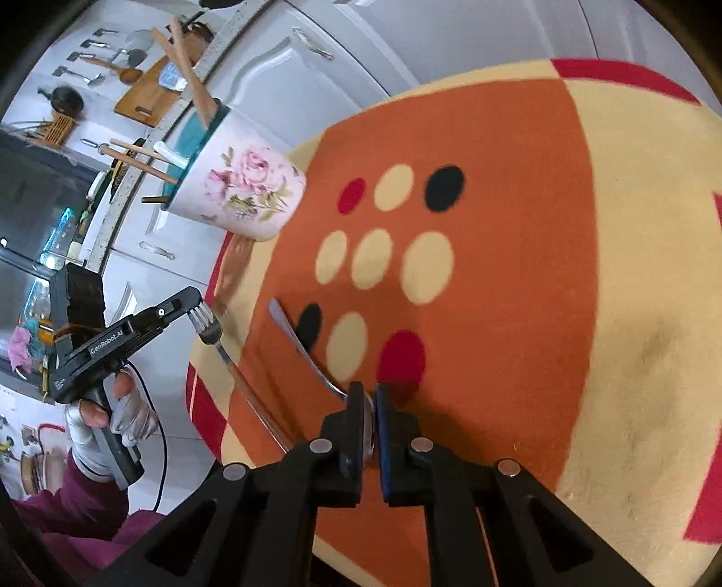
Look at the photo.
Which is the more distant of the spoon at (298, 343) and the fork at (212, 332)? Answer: the fork
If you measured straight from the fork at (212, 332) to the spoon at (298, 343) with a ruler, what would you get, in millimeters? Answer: 96 mm
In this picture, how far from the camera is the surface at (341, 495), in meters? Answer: 0.067 m
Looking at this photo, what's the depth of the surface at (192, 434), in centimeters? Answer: 67.7 cm
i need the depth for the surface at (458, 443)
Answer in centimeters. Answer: 10.9 cm
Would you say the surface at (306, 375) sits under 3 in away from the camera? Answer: no
